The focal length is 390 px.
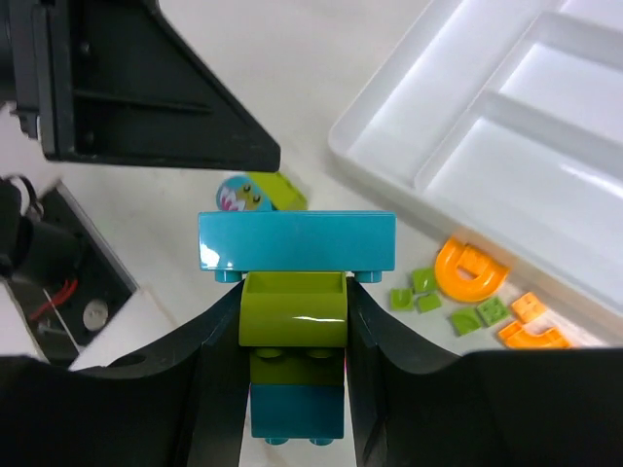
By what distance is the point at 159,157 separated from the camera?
15.0 centimetres

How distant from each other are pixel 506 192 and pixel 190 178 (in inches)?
11.71

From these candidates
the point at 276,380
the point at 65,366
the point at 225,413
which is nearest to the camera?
the point at 225,413

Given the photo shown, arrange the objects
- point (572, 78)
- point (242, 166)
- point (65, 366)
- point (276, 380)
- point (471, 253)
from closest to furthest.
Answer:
1. point (276, 380)
2. point (242, 166)
3. point (471, 253)
4. point (572, 78)
5. point (65, 366)

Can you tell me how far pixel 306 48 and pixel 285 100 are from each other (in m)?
0.065

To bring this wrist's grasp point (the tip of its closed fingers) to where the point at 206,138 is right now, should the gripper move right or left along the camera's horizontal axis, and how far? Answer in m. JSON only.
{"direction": "left", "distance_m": 0.038}

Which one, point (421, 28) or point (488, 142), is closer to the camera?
point (488, 142)

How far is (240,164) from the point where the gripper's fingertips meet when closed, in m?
0.057

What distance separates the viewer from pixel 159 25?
5.45 inches

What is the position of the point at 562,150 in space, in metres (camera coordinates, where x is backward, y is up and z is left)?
(-0.286, 0.065, -0.187)

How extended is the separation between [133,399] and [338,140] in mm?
297

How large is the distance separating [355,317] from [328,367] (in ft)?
0.091

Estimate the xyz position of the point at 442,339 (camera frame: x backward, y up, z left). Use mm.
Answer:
(-279, -75, -94)

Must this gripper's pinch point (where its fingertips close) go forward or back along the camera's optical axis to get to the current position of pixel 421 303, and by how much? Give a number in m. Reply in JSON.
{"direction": "forward", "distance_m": 0.135}

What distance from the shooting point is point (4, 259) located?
1.045ft

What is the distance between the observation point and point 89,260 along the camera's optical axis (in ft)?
1.314

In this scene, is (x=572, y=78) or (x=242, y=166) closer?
(x=242, y=166)

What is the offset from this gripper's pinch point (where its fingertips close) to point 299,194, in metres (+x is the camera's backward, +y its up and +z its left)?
(-0.181, 0.055, 0.007)

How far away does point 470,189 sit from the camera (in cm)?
30.0

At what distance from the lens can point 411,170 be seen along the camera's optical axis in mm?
322

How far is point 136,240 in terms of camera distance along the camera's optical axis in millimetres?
396

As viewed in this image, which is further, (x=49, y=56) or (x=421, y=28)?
(x=421, y=28)

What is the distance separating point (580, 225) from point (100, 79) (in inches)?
11.85

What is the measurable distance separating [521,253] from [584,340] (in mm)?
68

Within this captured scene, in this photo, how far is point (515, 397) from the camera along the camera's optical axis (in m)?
0.031

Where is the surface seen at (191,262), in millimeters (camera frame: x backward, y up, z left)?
(-368, -25, 117)

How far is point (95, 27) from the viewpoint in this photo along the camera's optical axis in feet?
0.445
